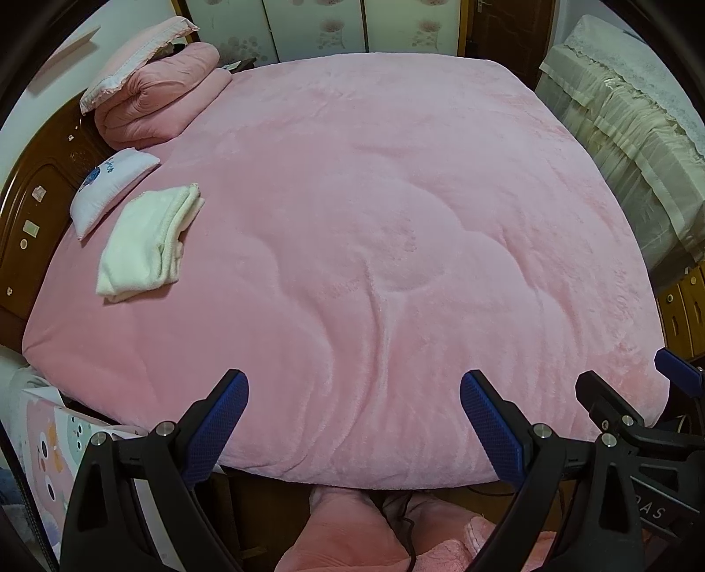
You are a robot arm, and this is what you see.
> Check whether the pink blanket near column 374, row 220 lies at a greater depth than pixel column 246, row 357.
yep
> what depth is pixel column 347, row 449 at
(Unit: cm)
35.9cm from the camera.
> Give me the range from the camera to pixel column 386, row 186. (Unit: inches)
Depth: 21.6in.
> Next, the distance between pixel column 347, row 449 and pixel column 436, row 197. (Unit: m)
About 0.499m apart.
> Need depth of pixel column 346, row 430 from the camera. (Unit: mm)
About 368mm.
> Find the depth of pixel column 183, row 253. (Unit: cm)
About 53.7cm.
